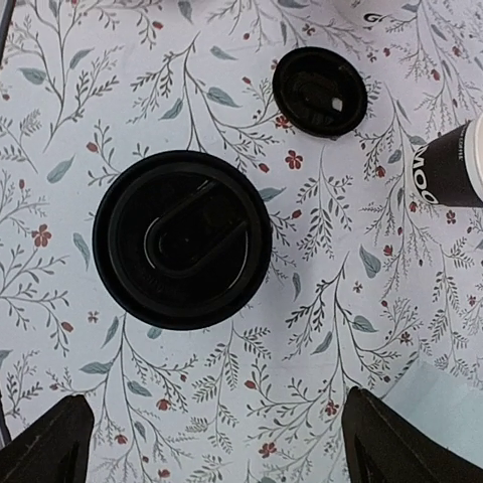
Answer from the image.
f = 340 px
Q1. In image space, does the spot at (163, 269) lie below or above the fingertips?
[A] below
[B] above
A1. B

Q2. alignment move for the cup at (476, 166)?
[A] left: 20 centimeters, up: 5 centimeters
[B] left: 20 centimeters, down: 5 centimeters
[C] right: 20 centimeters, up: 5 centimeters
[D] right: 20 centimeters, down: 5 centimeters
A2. C

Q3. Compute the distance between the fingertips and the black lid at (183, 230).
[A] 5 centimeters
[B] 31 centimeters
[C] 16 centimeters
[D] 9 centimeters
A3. D

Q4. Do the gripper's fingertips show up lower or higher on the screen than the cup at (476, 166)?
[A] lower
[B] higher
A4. A

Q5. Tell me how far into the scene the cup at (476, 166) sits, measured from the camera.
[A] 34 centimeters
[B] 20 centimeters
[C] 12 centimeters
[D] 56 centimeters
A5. B

